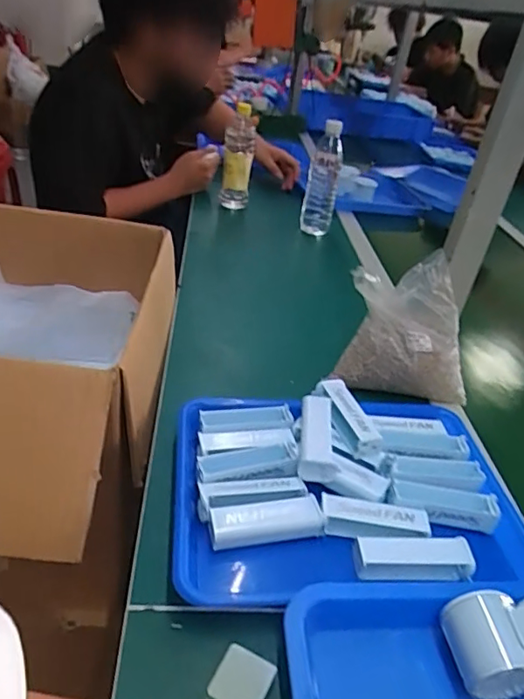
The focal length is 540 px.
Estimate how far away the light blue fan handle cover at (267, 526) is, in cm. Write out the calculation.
Edges: (209, 530), (323, 513)
Actual size: about 10.5 cm
Size in the image = sqrt((323 - 209)^2 + (530 - 513)^2) = 115 px
Depth = focal length * actual size / size in the image = 540 * 10.5 / 115 = 49.3 cm
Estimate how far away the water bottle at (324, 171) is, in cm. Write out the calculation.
Edges: (335, 119), (312, 236)
Actual size: about 25.2 cm
Size in the image = sqrt((335 - 312)^2 + (236 - 119)^2) = 119 px
Depth = focal length * actual size / size in the image = 540 * 25.2 / 119 = 114.4 cm
